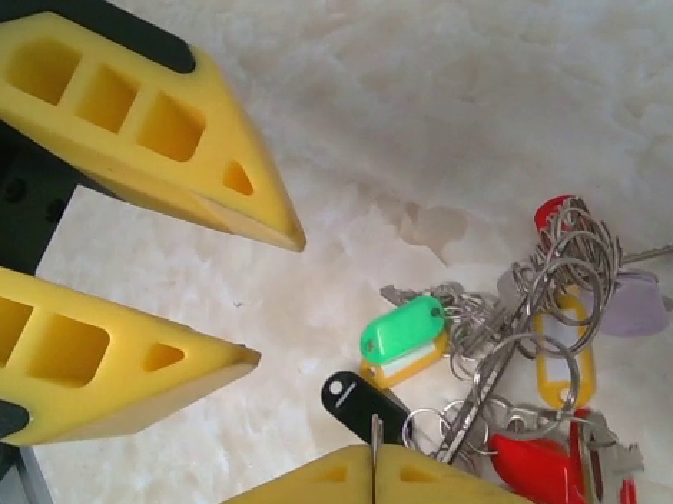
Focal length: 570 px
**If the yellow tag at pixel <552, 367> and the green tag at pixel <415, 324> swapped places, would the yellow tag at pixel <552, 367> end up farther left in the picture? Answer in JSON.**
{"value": "yes"}

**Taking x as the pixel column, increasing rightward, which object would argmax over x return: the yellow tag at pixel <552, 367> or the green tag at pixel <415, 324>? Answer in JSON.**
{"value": "the yellow tag"}

